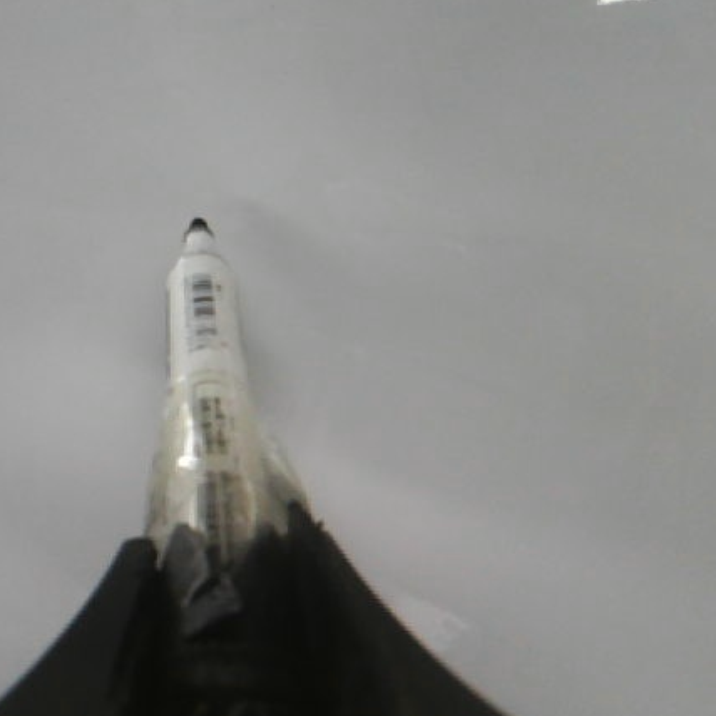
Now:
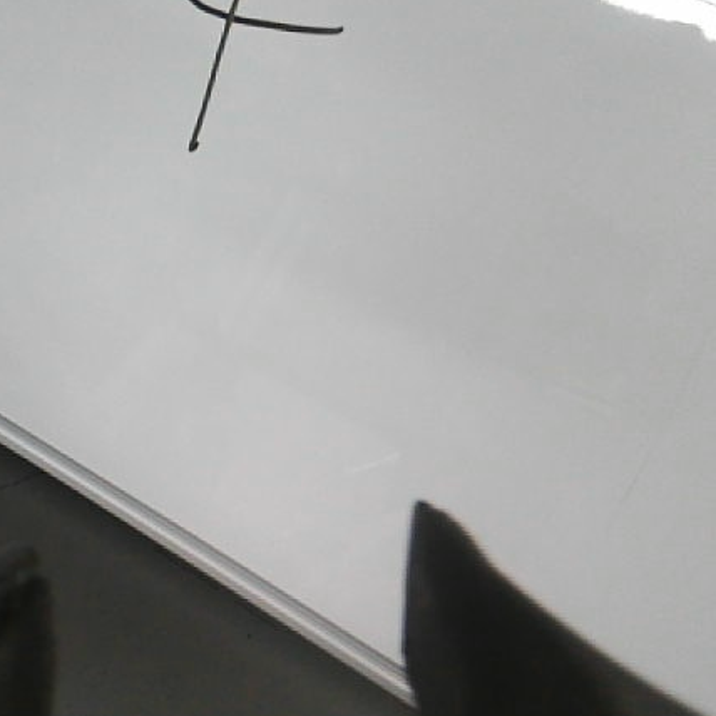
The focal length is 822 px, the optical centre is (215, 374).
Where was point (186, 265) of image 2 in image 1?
hidden
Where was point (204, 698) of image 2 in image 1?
out of view
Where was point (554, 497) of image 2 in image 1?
out of view
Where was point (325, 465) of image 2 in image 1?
out of view
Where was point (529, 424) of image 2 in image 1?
out of view
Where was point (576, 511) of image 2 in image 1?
out of view
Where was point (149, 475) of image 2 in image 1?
out of view
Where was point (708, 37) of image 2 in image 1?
out of view
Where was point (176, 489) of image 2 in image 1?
out of view
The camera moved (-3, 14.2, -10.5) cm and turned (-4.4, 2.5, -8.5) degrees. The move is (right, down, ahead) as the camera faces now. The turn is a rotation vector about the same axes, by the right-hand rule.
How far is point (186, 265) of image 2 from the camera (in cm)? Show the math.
Match in image 1: hidden, so can't triangulate
Estimated depth ≈ 41.0 cm
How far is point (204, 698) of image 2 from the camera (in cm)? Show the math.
Match in image 1: out of view, so can't triangulate
Estimated depth ≈ 109.6 cm
